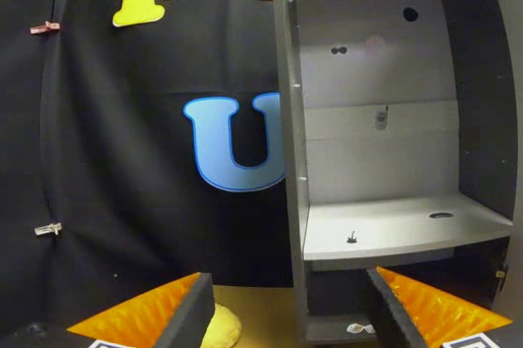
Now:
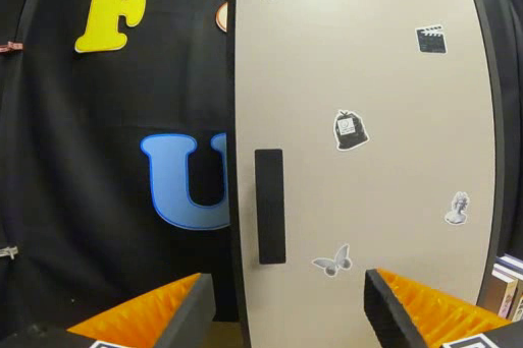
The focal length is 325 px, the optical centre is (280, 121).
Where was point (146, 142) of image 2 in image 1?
[188, 107]
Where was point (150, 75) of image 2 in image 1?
[189, 43]
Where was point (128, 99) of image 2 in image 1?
[169, 67]
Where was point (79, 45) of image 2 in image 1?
[116, 19]
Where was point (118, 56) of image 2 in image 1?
[157, 27]
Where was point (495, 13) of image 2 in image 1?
out of view
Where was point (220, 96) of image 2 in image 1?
[261, 58]
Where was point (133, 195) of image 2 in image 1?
[178, 161]
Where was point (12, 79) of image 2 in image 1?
[52, 57]
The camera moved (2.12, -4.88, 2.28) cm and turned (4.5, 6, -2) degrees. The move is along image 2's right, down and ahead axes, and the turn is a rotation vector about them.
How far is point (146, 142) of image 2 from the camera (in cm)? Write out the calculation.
Match in image 1: (188, 107)
Lens distortion: too large to triangulate
Depth ≈ 85.5 cm
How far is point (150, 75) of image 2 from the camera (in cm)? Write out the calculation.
Match in image 1: (189, 43)
Lens distortion: too large to triangulate
Depth ≈ 88.8 cm
